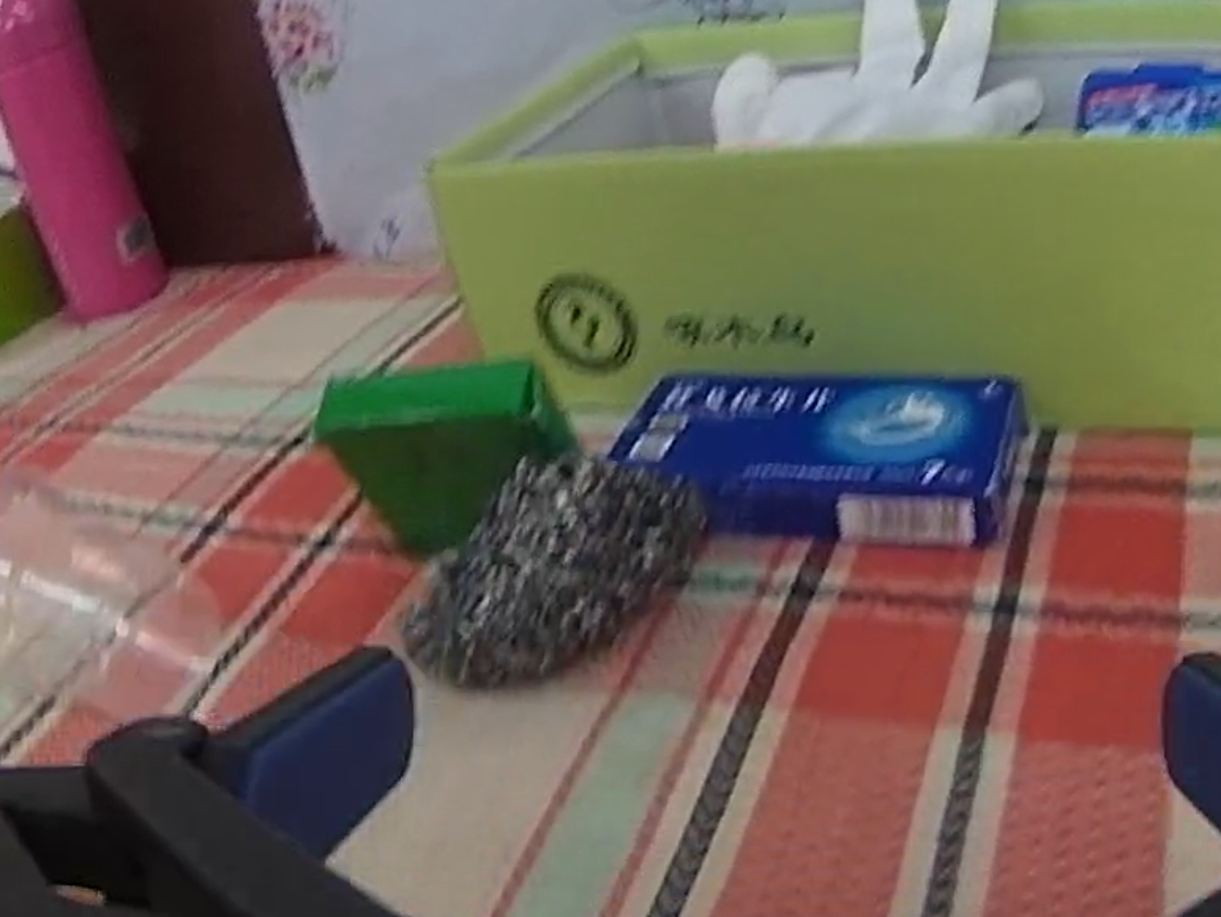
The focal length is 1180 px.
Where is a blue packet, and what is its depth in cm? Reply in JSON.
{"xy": [1160, 93], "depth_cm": 30.9}
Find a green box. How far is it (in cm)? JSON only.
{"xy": [1187, 286], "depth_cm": 29.4}
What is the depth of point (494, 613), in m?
0.26
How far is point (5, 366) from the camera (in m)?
0.53
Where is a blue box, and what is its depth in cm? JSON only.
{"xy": [810, 456], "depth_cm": 30.5}
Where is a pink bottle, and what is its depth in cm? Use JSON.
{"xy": [30, 37], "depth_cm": 50.8}
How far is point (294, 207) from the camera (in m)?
0.58
